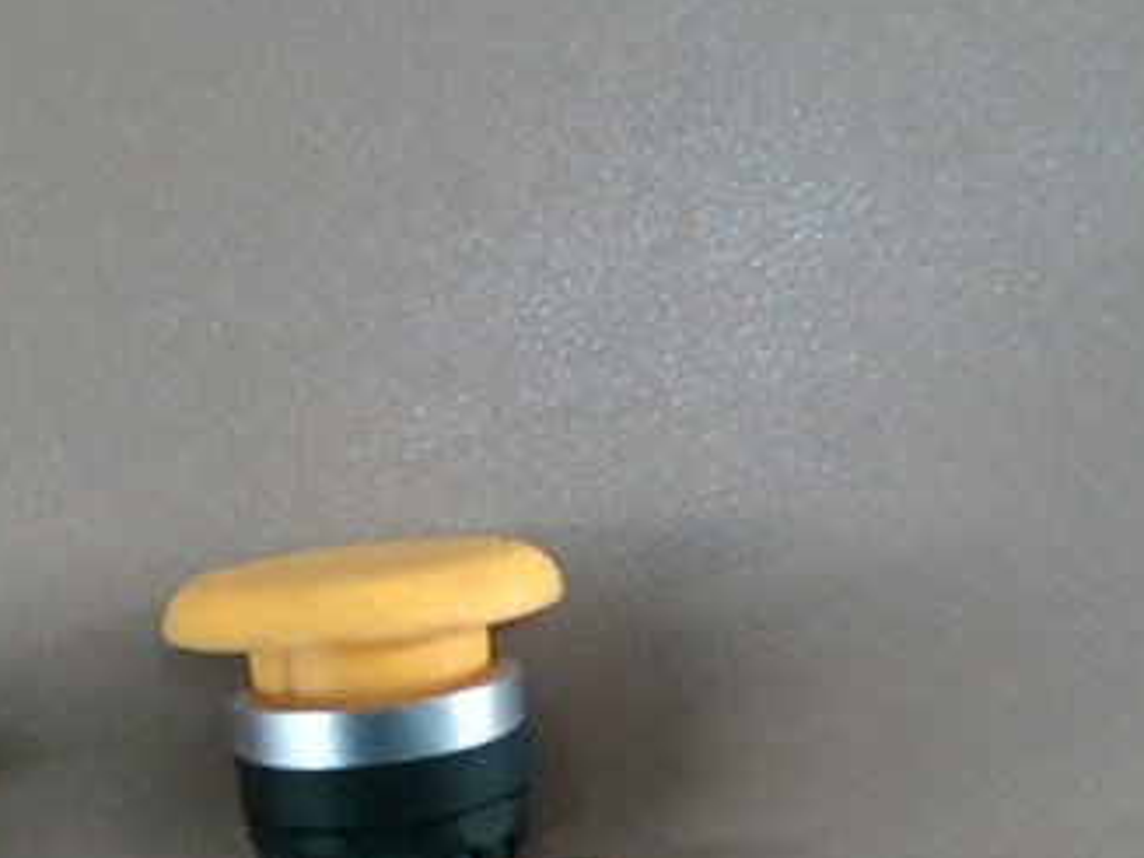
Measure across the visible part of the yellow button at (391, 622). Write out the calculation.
True size ≈ 3.8 cm
Endpoints: (178, 644), (543, 607)
Size in pixels = √((543 - 178)² + (644 - 607)²) = 367 px
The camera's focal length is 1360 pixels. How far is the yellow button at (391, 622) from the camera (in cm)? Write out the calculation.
Depth = focal length · true size / size in pixels = 1360 · 3.8 / 367 = 14.1 cm
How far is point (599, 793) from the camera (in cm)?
15.8
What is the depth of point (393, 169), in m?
0.15
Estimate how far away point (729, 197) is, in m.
0.15
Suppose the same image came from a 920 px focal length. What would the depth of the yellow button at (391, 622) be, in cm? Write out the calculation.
Depth = focal length · true size / size in pixels = 920 · 3.8 / 367 = 9.5 cm
